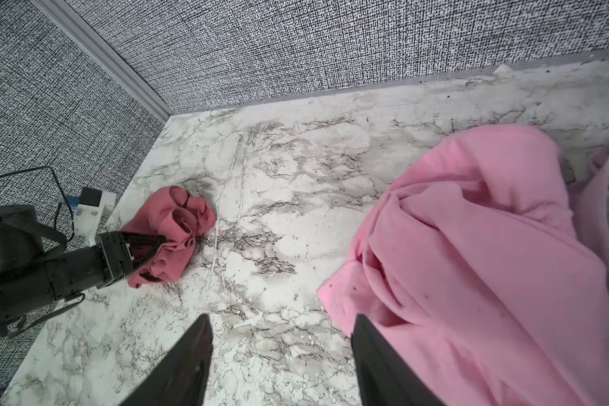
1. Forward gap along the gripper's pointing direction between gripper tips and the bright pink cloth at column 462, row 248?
Close to 6.5 cm.
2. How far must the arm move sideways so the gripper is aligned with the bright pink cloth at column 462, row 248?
Probably 12.7 cm to the right.
